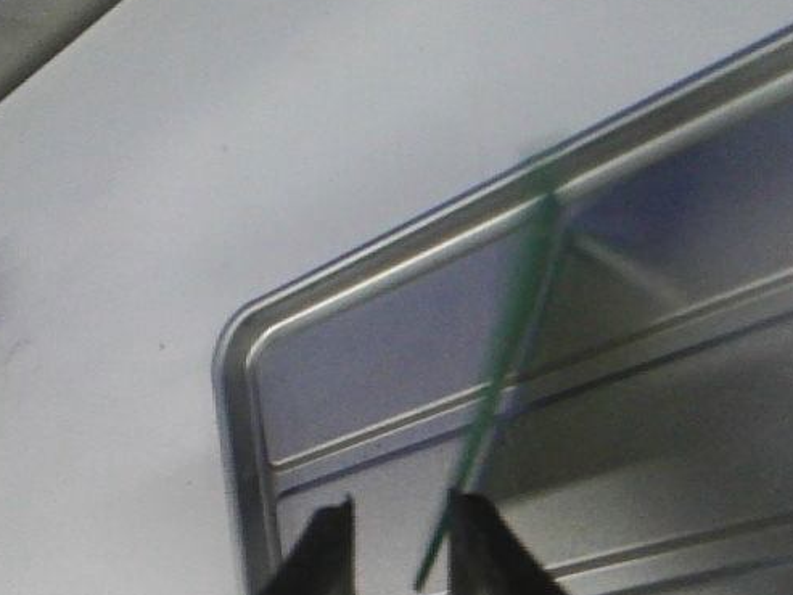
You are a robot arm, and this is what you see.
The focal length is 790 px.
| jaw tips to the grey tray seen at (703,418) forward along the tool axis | 5 centimetres |
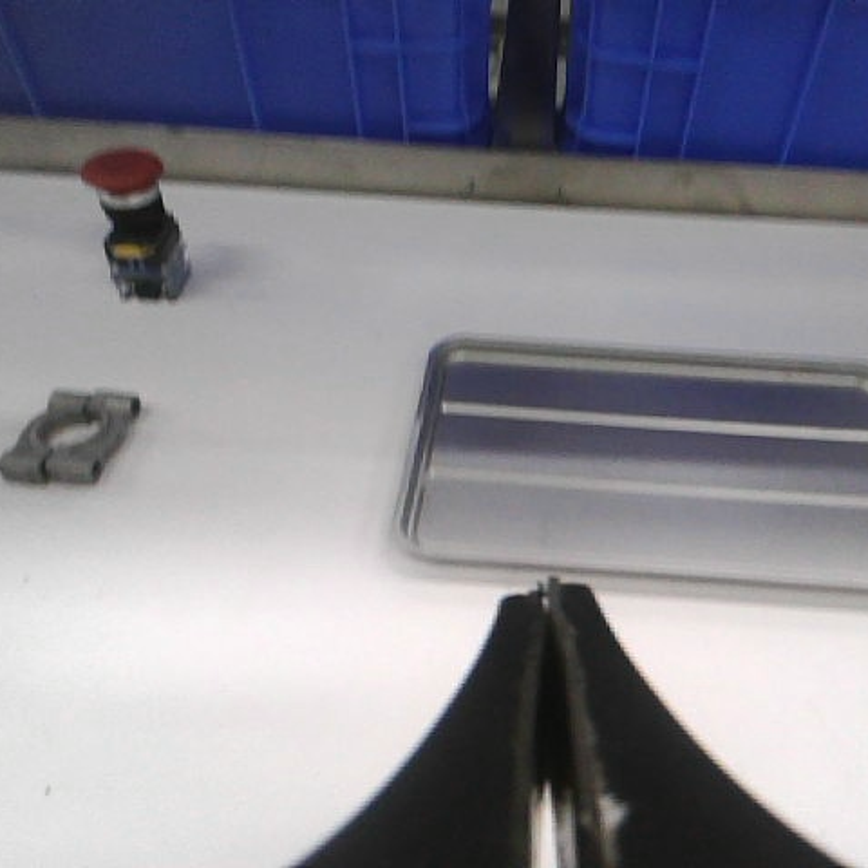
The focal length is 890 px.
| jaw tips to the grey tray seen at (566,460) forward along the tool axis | 28 centimetres |
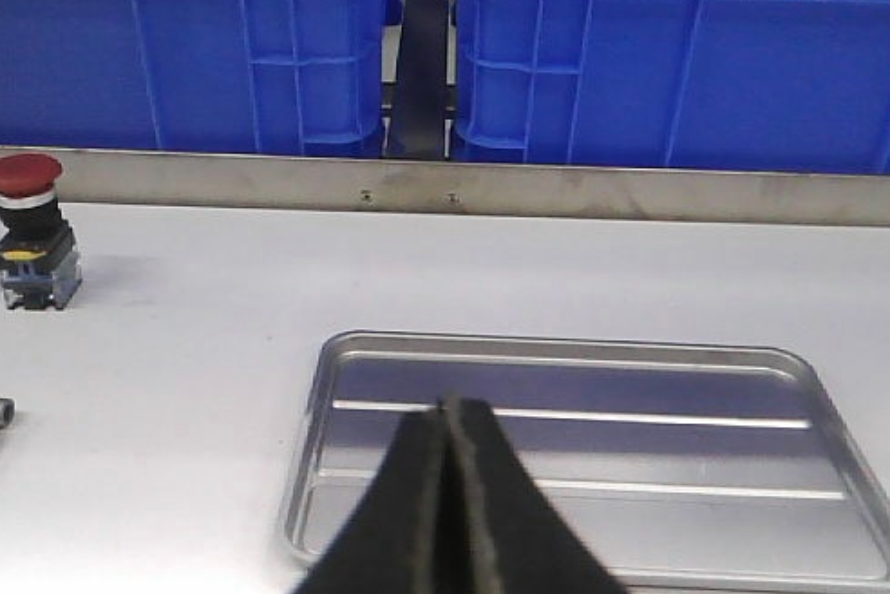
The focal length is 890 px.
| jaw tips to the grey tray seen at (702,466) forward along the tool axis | 22 centimetres |
